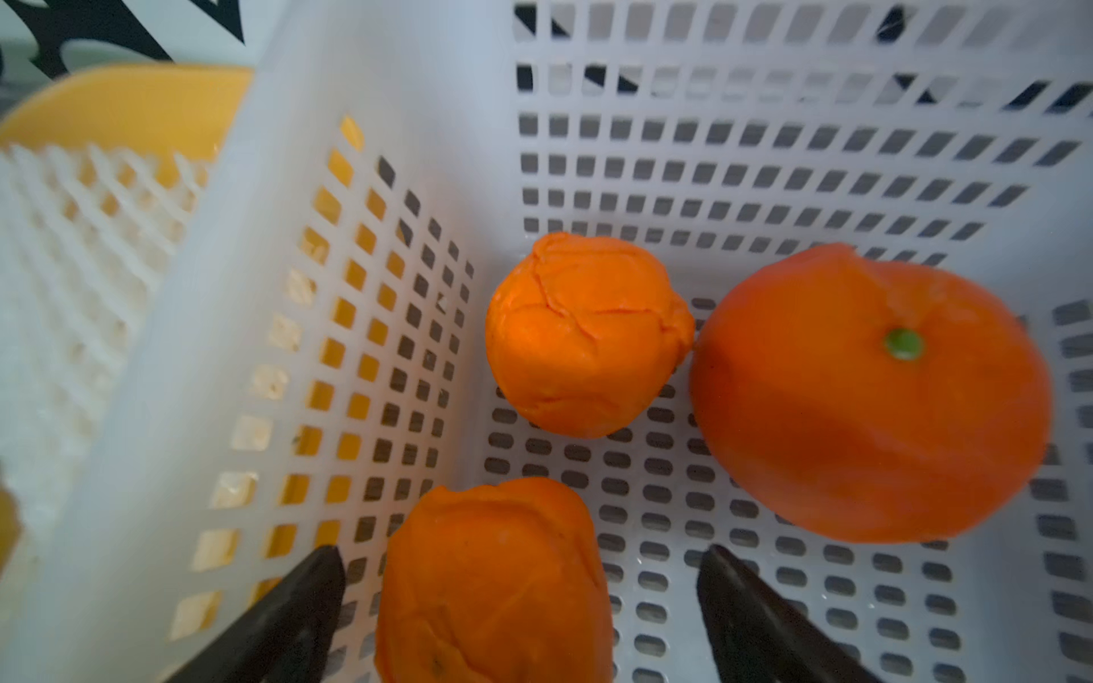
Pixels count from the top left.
Q1. The white perforated plastic basket at <730, 134> won't move. To reach it, does the bare bumpy-skinned orange at <590, 323> go up or down in the image?
Options: up | down
A1. up

Q2. Move the white perforated plastic basket at <730, 134>, not the camera: which way, horizontally, gets it centred in the image?
Options: left | right
A2. left

Q3. Quick one: the bare bumpy-skinned orange at <590, 323> wider than 4.2 inches?
Options: No | Yes
A3. No

